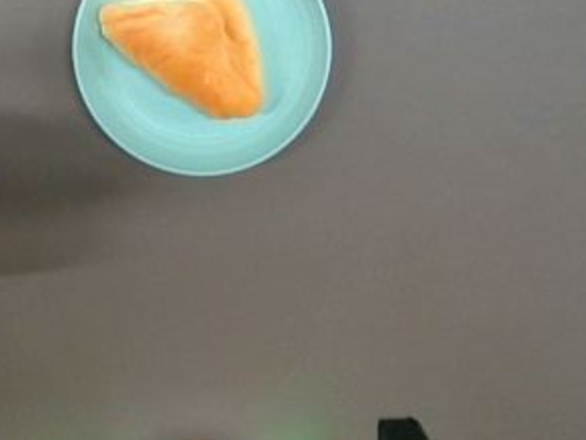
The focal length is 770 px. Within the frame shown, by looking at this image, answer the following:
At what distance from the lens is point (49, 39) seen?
0.589m

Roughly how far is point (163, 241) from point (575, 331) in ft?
1.263

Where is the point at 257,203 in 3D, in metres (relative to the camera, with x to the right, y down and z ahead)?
(-0.032, -0.015, 0.663)

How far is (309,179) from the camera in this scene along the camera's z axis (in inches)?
25.95

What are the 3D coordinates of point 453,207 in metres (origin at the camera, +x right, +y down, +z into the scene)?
(0.135, -0.013, 0.682)

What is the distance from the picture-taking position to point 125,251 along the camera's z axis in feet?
2.201

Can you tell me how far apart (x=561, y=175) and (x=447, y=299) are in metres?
0.146

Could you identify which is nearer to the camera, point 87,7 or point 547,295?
point 87,7

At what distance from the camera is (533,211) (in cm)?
69.1

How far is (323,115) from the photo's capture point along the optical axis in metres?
0.637

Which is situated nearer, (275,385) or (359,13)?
(359,13)

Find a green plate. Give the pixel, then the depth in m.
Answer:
[139, 119], 0.611 m

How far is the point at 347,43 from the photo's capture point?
2.018ft

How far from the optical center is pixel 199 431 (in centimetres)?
75.4

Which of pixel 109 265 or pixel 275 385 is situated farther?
pixel 275 385

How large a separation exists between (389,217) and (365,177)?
1.71 inches

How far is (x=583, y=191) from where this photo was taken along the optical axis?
0.688m

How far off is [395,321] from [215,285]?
0.167m
